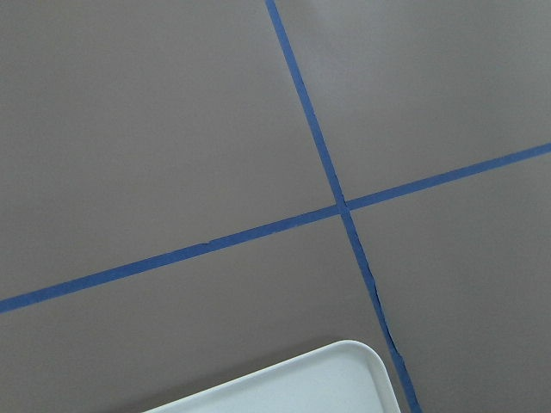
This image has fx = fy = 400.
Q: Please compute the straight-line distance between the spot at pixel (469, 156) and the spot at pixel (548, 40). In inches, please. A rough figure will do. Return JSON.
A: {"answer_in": 8}
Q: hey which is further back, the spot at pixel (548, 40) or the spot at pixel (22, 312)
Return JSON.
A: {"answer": "spot at pixel (548, 40)"}
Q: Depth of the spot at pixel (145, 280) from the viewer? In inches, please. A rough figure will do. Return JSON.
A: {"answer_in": 13}
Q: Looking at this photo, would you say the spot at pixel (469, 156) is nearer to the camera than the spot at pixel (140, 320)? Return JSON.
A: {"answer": false}
